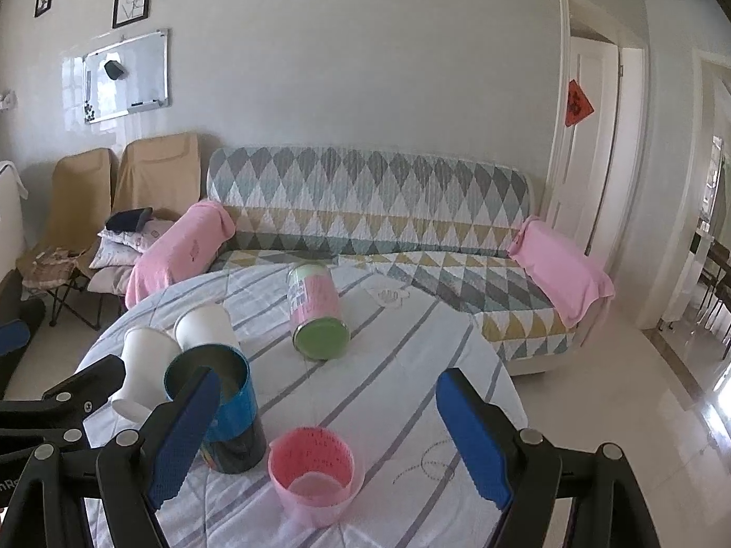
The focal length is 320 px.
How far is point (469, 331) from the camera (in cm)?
42.2
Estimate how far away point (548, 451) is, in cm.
6.4
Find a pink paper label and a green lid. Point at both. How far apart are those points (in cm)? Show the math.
Pink paper label: at (313, 296), depth ≈ 37.7 cm
Green lid: at (322, 339), depth ≈ 35.8 cm
Offset across the image ≈ 4.9 cm
Depth offset = 37.7 - 35.8 = 1.9 cm
Distance = √(offset across the image² + depth offset²) = √(4.9² + 1.9²) = 5.3 cm
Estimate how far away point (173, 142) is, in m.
1.343
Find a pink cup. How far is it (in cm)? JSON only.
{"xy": [316, 473], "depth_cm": 24.5}
